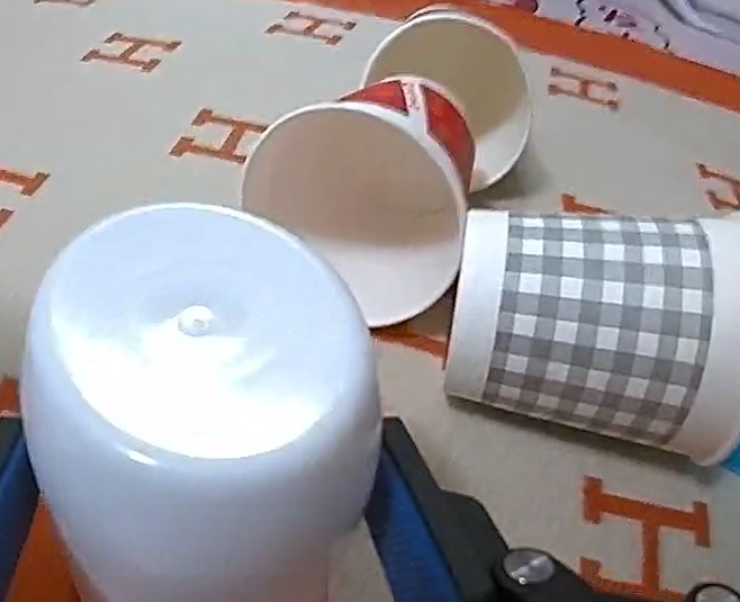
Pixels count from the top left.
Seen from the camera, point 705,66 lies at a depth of 46.9 centimeters.
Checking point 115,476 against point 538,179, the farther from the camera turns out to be point 538,179.
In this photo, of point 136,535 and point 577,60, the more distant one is point 577,60.
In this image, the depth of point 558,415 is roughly 18.3 centimeters.
